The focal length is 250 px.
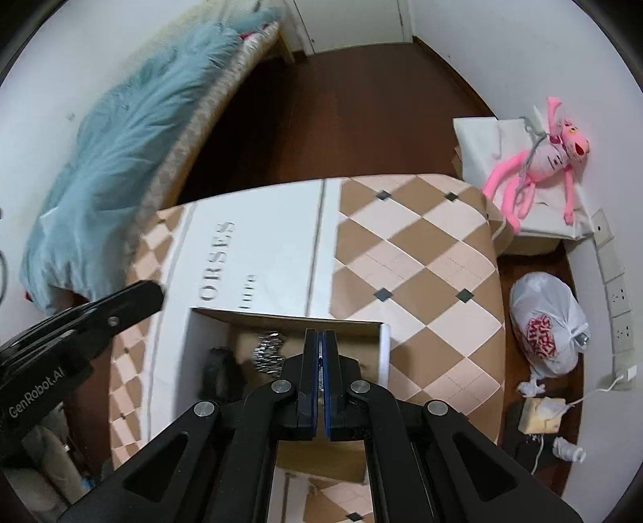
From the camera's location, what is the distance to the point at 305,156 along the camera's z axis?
0.984 meters

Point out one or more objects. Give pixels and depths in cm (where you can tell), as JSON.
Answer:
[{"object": "white plastic bag", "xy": [547, 326]}, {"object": "silver chain", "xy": [268, 350]}, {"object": "table", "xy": [422, 257], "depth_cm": 24.1}, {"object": "open cardboard box", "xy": [384, 342], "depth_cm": 15.6}, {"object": "pink plush toy", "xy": [539, 156]}, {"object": "blue blanket", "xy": [133, 132], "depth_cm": 40.7}]

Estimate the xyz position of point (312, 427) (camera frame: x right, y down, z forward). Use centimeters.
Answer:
(-0.2, 4.7, 6.6)

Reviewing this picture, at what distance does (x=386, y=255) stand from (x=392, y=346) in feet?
0.306

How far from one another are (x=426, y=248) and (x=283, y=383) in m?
0.215

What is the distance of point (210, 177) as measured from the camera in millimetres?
1110

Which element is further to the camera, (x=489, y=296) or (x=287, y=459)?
(x=489, y=296)

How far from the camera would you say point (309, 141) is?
101.7cm

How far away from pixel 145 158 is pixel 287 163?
0.664m

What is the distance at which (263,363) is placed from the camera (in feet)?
0.794

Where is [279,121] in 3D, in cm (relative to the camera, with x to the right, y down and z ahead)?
(-21.6, -82.6, 115.0)

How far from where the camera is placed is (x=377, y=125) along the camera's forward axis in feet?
3.133

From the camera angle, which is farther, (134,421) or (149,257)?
(149,257)

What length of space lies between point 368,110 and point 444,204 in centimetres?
105.2

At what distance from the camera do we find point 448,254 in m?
0.234

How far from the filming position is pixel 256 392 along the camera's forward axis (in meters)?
0.074

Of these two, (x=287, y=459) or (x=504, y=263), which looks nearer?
(x=287, y=459)

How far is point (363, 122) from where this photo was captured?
986mm
